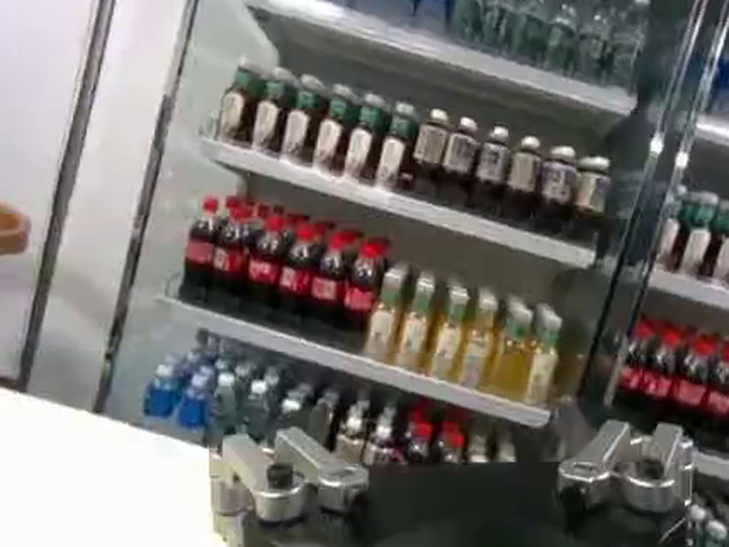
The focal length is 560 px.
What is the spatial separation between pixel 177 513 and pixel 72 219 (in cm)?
177.2

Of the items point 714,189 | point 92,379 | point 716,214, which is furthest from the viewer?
point 92,379

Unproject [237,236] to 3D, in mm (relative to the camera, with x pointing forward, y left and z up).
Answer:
(1279, 274, 78)

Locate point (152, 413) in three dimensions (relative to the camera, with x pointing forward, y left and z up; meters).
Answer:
(1.293, 0.465, -0.311)

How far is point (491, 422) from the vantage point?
137.5cm

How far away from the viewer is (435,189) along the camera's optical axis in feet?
4.13

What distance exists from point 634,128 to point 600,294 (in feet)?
1.18

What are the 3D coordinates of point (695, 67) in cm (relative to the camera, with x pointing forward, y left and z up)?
(100.1, -62.3, 39.0)

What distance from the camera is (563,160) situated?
1177 mm

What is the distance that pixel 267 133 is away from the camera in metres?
1.27

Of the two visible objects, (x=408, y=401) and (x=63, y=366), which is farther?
(x=63, y=366)

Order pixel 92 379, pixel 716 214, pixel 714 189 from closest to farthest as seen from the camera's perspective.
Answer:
pixel 716 214 < pixel 714 189 < pixel 92 379

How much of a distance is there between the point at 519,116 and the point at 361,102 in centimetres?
43.8

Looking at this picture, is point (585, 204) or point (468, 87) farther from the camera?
point (468, 87)

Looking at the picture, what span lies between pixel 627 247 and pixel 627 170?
0.570ft

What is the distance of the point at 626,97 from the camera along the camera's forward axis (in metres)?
1.16

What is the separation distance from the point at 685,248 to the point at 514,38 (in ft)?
1.94

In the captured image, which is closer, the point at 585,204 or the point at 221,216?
the point at 585,204

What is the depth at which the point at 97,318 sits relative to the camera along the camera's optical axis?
195.0 centimetres

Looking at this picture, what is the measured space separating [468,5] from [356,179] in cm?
44.2

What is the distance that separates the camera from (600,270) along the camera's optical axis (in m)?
1.12

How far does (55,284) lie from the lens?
1.97 meters

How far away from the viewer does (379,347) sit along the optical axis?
1.23m
